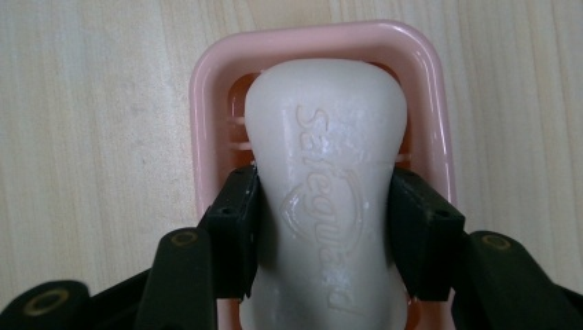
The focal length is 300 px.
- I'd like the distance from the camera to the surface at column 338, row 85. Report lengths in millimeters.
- 73mm.
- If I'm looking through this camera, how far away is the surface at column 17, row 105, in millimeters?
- 133mm.
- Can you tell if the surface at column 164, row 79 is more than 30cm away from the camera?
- No.
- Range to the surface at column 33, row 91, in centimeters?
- 13.3cm.
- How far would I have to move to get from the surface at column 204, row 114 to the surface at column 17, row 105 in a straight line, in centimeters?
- 10.1cm.
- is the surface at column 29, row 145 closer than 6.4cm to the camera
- No.
